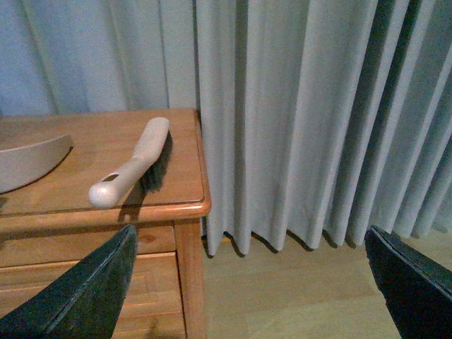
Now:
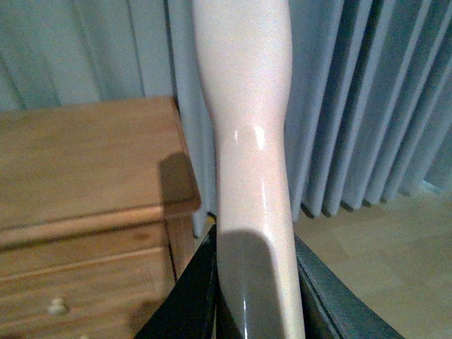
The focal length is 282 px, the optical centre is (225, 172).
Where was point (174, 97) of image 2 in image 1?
[197, 109]
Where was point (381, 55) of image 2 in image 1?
[413, 77]
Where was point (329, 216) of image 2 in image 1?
[353, 247]
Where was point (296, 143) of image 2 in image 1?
[320, 165]
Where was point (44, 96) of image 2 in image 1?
[75, 102]
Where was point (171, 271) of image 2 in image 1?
[176, 282]
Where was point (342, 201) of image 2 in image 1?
[369, 232]
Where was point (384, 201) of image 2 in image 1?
[416, 236]
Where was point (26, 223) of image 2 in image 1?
[34, 211]
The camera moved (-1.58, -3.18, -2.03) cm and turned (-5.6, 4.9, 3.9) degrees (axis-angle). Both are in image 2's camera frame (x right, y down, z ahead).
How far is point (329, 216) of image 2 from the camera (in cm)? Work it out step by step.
Match in image 1: (353, 247)
Lens distortion: small
With the camera's turn undone = (353, 247) rotated by (5.6, -4.9, -3.9) degrees = (326, 209)
Parallax in y = 209 - 216 = -7 px, too small to triangulate
Depth: about 113.1 cm
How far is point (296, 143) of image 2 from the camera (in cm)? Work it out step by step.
Match in image 1: (320, 165)
Lens distortion: small
With the camera's turn undone = (320, 165) rotated by (5.6, -4.9, -3.9) degrees = (293, 132)
Parallax in y = 132 - 143 = -11 px
Pixels from centre = 132 - 172 = -40 px
Depth = (focal length * move down - pixels from centre * move ahead) / parallax = (282 * (-3.18) - (-40) * (-2.03)) / (-11) = (-896.76 - 81.2) / (-11) = -977.96 / (-11) = 88.9 cm
